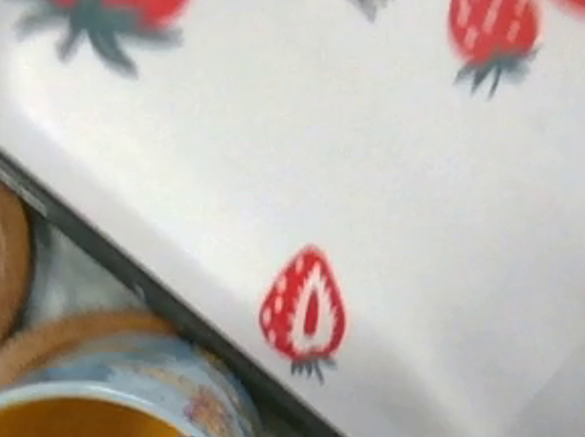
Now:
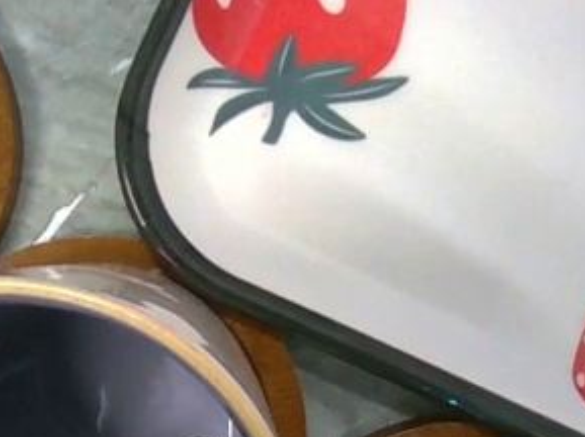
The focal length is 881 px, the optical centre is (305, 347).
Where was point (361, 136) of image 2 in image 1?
[137, 77]
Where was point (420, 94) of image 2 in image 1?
[192, 57]
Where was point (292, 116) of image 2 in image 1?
[85, 44]
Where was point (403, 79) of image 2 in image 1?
[182, 41]
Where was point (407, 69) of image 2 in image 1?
[186, 34]
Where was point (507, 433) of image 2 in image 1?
[184, 334]
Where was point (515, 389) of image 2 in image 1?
[209, 307]
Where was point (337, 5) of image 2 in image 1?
out of view
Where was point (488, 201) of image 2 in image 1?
[226, 152]
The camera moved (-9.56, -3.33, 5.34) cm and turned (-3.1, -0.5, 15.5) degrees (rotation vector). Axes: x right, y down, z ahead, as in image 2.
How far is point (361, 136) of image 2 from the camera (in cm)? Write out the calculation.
Same point in image 1: (137, 77)
Lens distortion: small
Corrected for the turn = (137, 77) rotated by (3.1, 0.5, -15.5) degrees = (69, 80)
Disparity in x = 69 − 361 = -292 px
Pixels from centre = 69 − 305 = -236 px
Depth = (focal length × move right − pixels from centre × move ahead) / disparity = (881 × (-9.56) − (-236) × 5.34) / (-292) = (-8422.36 − (-1260.24)) / (-292) = -7162.12 / (-292) = 24.5 cm
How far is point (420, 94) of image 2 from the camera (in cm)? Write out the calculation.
Same point in image 1: (192, 57)
Lens distortion: small
Corrected for the turn = (192, 57) rotated by (3.1, 0.5, -15.5) degrees = (117, 45)
Disparity in x = 117 − 420 = -303 px
Pixels from centre = 117 − 305 = -188 px
Depth = (focal length × move right − pixels from centre × move ahead) / disparity = (881 × (-9.56) − (-188) × 5.34) / (-303) = (-8422.36 − (-1003.92)) / (-303) = -7418.44 / (-303) = 24.5 cm
